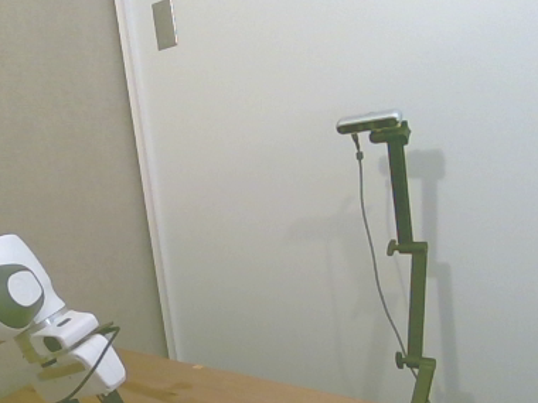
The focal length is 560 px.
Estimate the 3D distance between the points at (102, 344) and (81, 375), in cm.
5.8
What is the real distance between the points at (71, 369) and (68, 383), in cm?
3.1
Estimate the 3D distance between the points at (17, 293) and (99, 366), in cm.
14.5
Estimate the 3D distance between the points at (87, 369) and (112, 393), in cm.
5.6
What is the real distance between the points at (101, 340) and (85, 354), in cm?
3.2
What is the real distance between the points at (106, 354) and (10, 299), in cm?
15.1
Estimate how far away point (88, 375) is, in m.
0.771
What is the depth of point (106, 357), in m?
0.761
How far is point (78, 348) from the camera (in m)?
0.749
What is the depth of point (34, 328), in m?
0.775
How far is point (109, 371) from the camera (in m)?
0.756
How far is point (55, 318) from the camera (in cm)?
78.6
